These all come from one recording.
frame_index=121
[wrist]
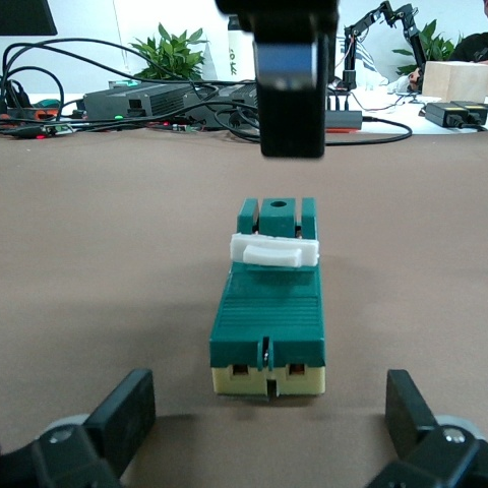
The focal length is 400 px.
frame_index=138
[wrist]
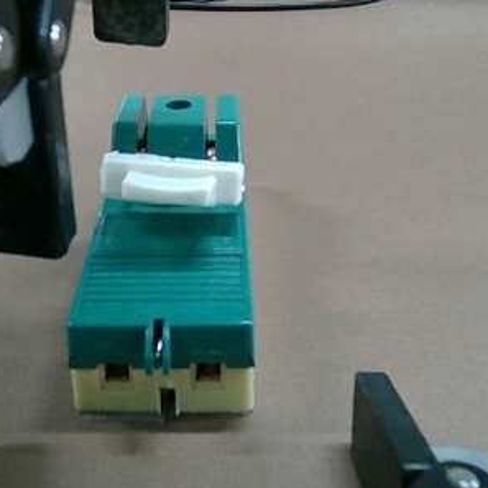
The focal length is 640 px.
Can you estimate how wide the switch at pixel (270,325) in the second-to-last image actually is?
0.04 m

